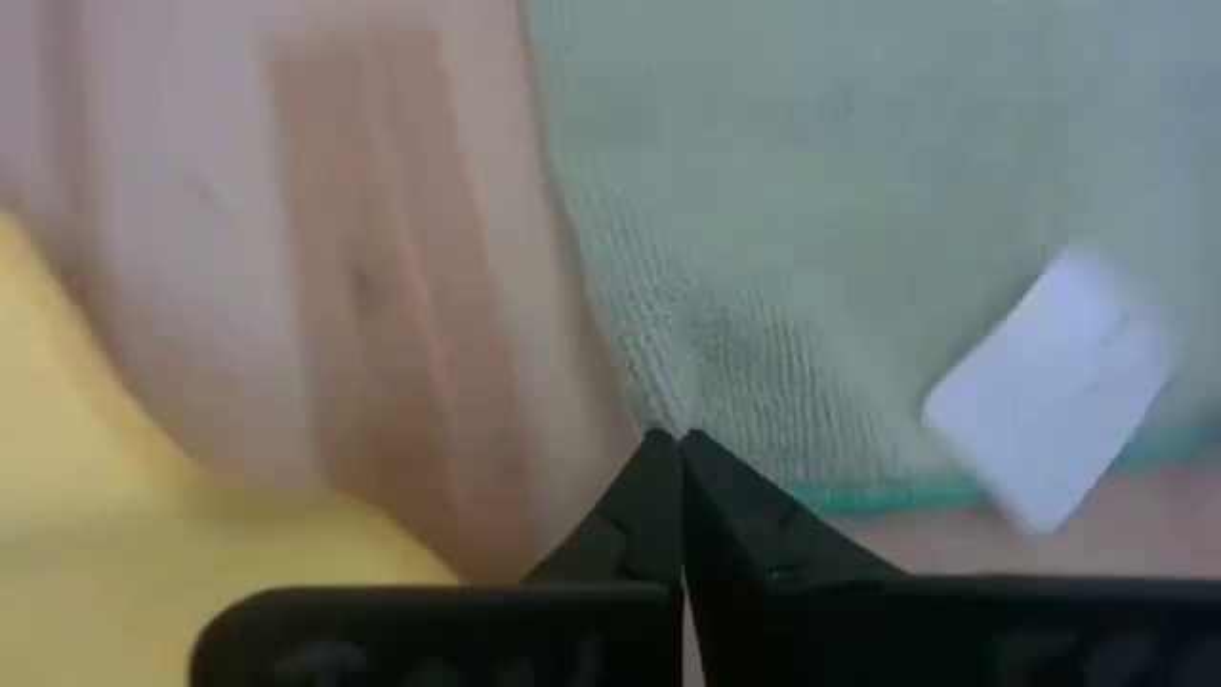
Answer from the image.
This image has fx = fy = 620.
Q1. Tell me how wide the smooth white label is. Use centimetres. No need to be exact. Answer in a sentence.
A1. The smooth white label measures 4 centimetres across.

